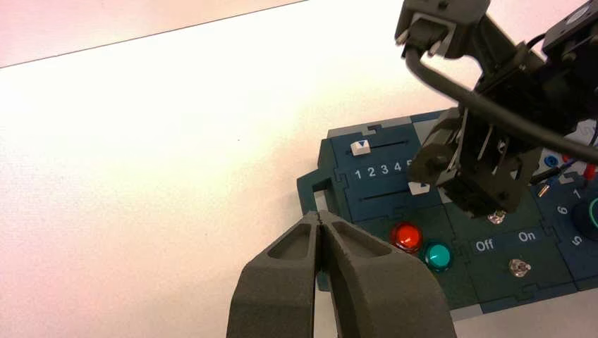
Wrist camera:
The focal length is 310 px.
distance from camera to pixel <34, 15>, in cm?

That's 42.6 centimeters.

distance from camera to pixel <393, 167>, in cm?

That's 33.5 centimeters.

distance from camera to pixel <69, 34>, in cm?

That's 46.4 centimeters.

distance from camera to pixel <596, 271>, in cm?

That's 29.7 centimeters.

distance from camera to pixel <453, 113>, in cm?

That's 26.1 centimeters.

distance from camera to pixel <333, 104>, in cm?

That's 46.6 centimeters.

